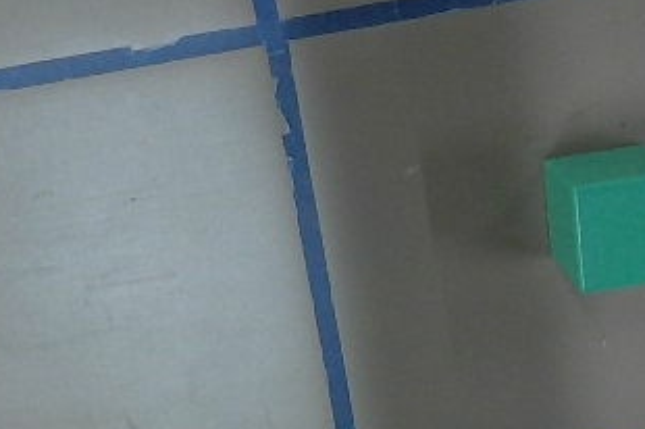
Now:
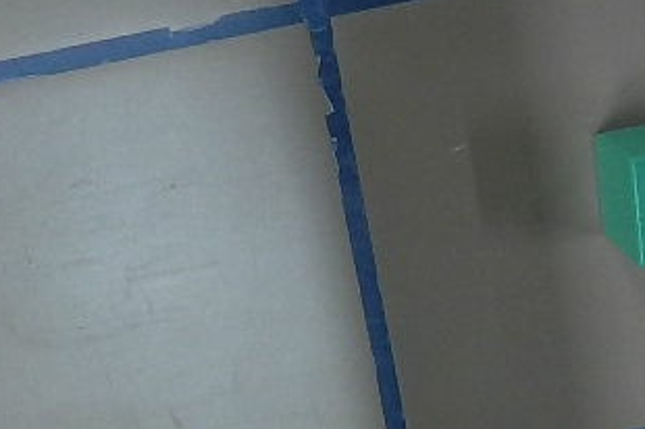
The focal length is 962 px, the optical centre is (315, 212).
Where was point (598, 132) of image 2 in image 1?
[546, 158]
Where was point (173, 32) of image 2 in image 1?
[134, 51]
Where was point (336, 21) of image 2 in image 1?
[293, 45]
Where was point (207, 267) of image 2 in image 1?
[164, 279]
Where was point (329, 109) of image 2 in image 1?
[286, 129]
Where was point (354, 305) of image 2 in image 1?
[308, 319]
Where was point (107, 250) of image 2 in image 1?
[67, 260]
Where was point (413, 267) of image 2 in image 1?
[365, 284]
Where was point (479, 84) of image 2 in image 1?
[432, 109]
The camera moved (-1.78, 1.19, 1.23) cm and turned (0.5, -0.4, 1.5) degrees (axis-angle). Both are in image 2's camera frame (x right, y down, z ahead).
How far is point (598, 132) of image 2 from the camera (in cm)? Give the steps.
Same point in image 1: (546, 158)
Lens distortion: small
With the camera's turn undone = (546, 158) rotated by (-0.5, 0.4, -1.5) degrees = (552, 160)
Disparity in x = 552 - 598 = -46 px
Pixels from centre = 552 - 315 = 237 px
Depth = (focal length * move right - pixels from centre * move ahead) / disparity = (962 * (-1.78) - 237 * 1.23) / (-46) = (-1712.36 - 291.51) / (-46) = -2003.87 / (-46) = 43.6 cm
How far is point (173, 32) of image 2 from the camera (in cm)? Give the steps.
Same point in image 1: (134, 51)
Lens distortion: small
With the camera's turn undone = (134, 51) rotated by (-0.5, 0.4, -1.5) degrees = (137, 65)
Disparity in x = 137 - 173 = -36 px
Pixels from centre = 137 - 315 = -178 px
Depth = (focal length * move right - pixels from centre * move ahead) / disparity = (962 * (-1.78) - (-178) * 1.23) / (-36) = (-1712.36 - (-218.94)) / (-36) = -1493.42 / (-36) = 41.5 cm
